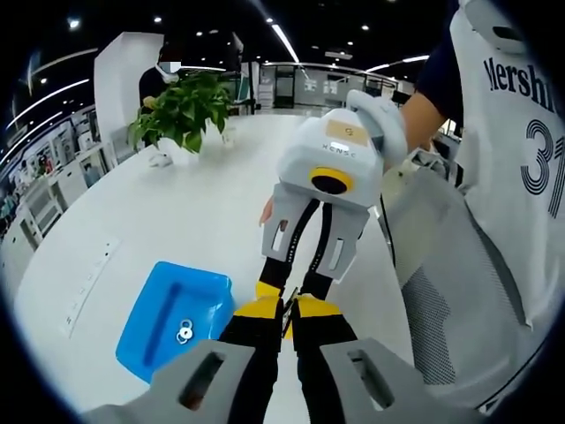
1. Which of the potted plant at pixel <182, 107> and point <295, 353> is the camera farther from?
The potted plant at pixel <182, 107>, I'd say.
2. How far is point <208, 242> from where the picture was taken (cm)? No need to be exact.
33cm, roughly.
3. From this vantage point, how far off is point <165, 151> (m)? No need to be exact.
About 0.59m from the camera.
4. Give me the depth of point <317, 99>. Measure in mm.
That's 5596mm.
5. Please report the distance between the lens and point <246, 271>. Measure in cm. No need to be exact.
Approximately 28cm.
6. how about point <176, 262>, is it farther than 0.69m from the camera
no
